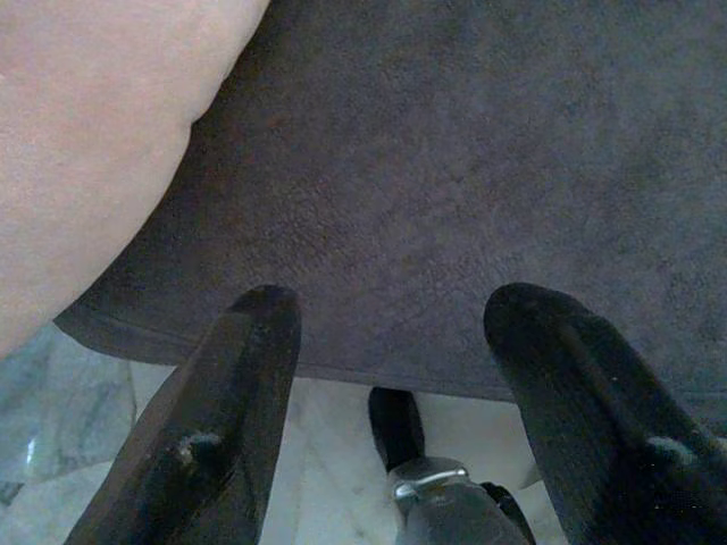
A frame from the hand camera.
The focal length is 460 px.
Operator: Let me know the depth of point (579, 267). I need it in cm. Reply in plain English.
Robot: 24.1 cm, roughly.
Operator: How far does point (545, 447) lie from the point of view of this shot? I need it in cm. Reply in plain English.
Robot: Estimated at 7.9 cm.
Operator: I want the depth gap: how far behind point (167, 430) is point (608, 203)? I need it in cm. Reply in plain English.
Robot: 17.8 cm more distance.
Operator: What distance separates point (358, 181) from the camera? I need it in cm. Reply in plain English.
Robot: It's roughly 24.4 cm from the lens.
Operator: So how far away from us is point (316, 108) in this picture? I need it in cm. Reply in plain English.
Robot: About 24.6 cm.
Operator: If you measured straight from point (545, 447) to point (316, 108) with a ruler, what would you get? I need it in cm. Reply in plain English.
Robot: 21.3 cm
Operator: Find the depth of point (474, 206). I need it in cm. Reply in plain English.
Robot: I'd say 23.9 cm.
